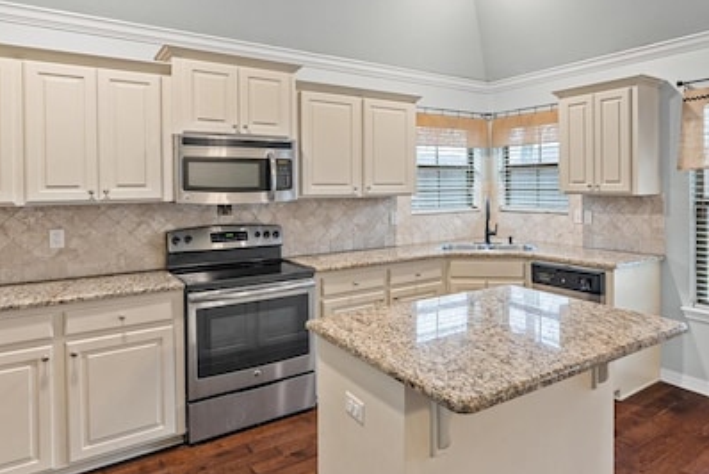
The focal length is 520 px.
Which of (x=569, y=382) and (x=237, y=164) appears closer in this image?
(x=569, y=382)

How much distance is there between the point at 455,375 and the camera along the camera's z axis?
160 centimetres

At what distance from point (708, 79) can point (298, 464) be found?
146 inches

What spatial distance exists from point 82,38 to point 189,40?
622 mm

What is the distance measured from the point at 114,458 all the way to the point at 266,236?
1625mm

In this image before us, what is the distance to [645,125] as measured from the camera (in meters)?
3.55

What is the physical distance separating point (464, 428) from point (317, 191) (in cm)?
252

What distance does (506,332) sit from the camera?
6.61 feet

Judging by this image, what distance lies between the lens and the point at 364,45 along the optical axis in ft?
14.1

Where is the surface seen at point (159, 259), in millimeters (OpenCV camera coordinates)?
(-1287, 130, 3843)

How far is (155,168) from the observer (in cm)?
345

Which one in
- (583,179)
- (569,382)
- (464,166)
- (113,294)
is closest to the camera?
(569,382)

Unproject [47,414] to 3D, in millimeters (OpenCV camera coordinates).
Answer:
(-1532, 885, 3073)

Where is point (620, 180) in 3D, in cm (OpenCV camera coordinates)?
(202, -42, 366)

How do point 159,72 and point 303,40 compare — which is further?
point 303,40

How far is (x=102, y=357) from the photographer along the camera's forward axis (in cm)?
316

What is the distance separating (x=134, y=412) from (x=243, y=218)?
4.79 feet

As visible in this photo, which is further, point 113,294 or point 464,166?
point 464,166

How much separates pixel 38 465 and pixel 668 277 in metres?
4.12

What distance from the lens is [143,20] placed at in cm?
355

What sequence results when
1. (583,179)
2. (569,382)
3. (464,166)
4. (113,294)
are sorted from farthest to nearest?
(464,166) > (583,179) > (113,294) > (569,382)

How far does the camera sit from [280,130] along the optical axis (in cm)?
375

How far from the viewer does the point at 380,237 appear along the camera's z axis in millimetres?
4766
